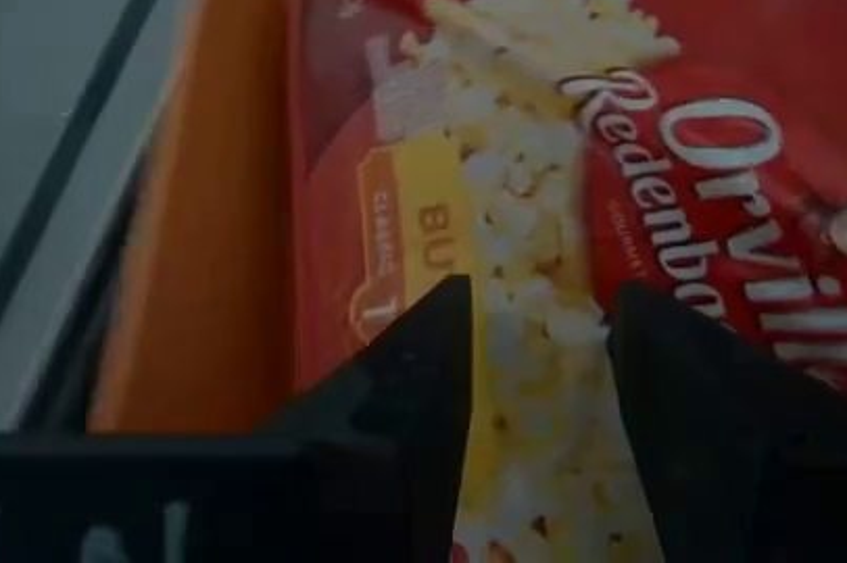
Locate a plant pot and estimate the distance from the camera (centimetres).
can't see any plant pot
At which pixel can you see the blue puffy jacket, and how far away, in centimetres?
no blue puffy jacket in this image
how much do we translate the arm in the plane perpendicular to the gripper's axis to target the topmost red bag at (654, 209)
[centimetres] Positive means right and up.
1.6, 1.5
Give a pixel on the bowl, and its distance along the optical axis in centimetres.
not in view
